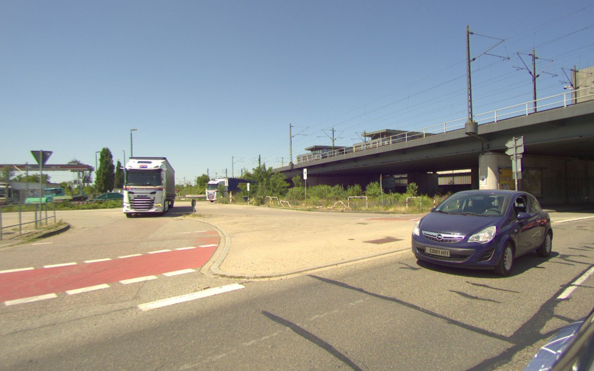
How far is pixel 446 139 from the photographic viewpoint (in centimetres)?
3149

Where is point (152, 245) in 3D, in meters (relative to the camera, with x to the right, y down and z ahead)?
(-4.05, 1.62, 9.09)

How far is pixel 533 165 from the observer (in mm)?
30262

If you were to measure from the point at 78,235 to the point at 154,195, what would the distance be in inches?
414

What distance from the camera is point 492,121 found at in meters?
27.9

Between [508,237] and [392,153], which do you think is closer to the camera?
[508,237]

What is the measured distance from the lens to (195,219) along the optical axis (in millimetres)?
18969

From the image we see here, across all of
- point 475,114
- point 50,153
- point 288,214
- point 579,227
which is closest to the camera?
point 579,227

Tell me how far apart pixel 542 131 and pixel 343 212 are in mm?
16322

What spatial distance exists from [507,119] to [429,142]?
27.9 feet

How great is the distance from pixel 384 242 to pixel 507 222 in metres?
3.79

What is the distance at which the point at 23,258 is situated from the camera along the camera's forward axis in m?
7.34

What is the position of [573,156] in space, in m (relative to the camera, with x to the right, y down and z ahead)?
(30.09, -3.06, 36.44)

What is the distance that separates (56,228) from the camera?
12685 mm

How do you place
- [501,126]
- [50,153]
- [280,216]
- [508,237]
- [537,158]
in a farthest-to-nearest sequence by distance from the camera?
[537,158], [501,126], [280,216], [50,153], [508,237]

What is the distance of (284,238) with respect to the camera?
10594 mm

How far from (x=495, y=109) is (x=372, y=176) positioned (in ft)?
167

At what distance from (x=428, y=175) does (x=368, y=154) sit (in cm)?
2919

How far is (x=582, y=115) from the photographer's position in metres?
23.1

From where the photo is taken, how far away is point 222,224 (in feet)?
50.2

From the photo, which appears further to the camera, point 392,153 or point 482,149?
point 392,153

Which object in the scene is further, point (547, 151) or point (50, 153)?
point (547, 151)

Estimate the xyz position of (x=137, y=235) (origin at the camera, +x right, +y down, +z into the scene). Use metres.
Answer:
(-5.68, 1.71, 11.52)
